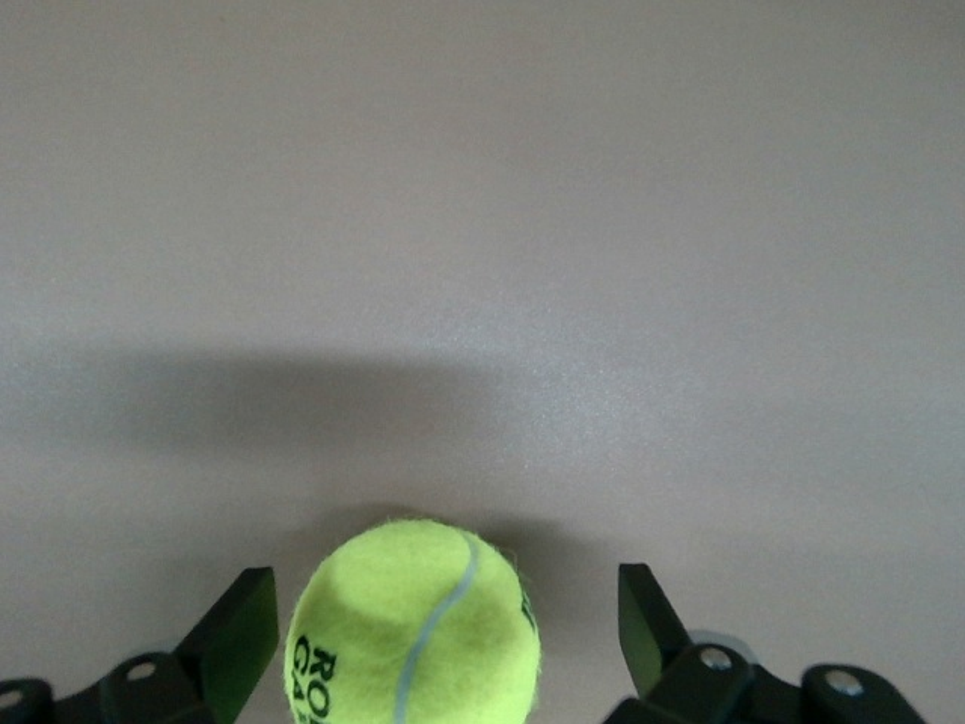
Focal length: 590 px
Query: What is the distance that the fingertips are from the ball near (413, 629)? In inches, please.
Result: 0.7
